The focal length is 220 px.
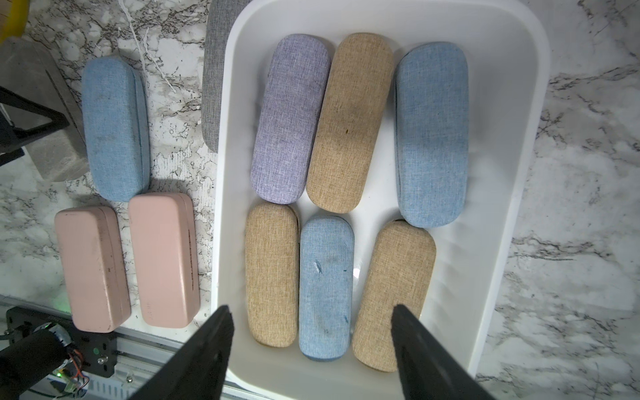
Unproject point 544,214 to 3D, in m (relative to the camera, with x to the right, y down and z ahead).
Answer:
(0.247, 0.019, 0.238)

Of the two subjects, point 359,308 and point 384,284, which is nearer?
point 384,284

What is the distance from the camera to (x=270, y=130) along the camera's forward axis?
0.23m

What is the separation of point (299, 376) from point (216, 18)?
14.25 inches

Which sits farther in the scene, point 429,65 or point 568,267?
point 568,267

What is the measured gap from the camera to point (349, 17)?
194mm

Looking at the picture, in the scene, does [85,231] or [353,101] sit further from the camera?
[85,231]

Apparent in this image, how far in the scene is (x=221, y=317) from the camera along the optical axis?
0.288 ft

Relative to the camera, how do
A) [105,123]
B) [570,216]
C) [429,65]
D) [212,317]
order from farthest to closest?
1. [105,123]
2. [570,216]
3. [429,65]
4. [212,317]

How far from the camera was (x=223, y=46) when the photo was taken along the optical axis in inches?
8.92

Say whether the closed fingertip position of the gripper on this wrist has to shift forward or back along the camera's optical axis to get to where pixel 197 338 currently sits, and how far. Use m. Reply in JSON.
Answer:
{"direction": "back", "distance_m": 0.019}

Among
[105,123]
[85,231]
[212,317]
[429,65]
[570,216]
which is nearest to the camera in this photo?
[212,317]

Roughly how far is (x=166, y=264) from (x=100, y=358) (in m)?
0.21

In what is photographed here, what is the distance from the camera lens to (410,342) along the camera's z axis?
0.275 ft

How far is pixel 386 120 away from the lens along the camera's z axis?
24.6cm

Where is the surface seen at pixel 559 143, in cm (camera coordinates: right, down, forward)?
(25.2, -4.9, 22.8)

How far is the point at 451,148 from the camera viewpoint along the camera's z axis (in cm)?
20.7

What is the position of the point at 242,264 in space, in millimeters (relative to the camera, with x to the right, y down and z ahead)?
(-83, 75, 263)

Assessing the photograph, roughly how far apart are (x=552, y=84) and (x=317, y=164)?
247 mm

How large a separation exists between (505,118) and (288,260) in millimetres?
234

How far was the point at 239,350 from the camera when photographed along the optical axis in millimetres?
256

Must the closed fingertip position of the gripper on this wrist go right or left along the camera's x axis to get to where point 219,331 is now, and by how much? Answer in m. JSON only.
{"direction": "left", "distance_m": 0.036}

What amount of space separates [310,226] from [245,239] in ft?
0.25

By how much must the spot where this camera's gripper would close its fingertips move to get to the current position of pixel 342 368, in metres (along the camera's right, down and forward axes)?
(0.033, 0.132, 0.159)

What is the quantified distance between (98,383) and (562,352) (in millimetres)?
643

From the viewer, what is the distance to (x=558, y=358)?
0.25 meters

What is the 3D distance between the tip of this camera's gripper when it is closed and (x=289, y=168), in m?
0.16
